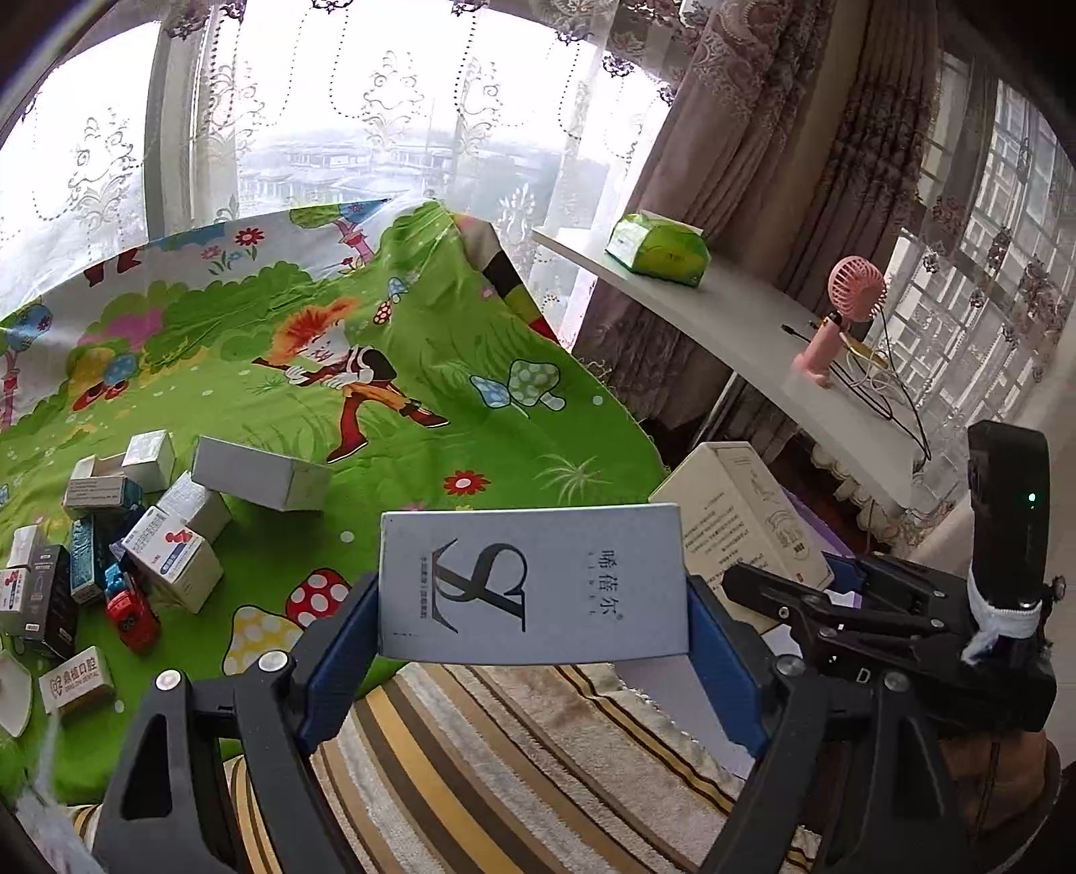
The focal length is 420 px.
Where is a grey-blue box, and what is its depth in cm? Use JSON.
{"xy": [534, 581], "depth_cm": 10.2}
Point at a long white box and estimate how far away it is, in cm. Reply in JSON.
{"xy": [259, 470], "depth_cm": 21.9}
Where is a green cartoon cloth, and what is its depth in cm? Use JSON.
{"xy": [417, 349], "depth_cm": 39.7}
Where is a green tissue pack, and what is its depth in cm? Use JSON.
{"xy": [656, 249], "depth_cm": 51.5}
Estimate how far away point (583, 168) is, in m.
0.688
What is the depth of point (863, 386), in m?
0.532
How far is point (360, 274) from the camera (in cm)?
46.6
